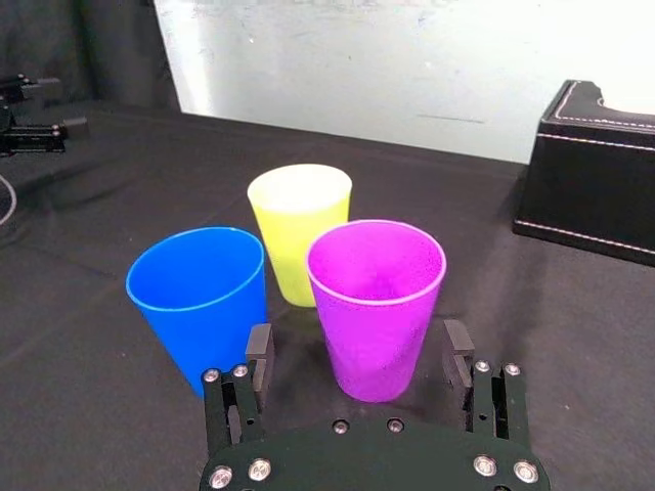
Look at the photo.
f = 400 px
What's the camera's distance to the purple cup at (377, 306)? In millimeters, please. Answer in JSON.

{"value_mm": 159}

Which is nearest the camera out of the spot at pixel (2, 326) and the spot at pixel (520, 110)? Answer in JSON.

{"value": "spot at pixel (2, 326)"}

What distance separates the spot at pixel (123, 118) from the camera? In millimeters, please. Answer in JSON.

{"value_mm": 683}

